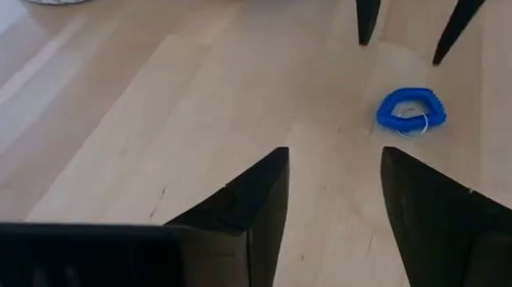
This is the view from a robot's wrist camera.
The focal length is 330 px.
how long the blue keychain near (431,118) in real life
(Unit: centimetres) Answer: 5.2 cm.
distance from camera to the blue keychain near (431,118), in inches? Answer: 10.1 in.
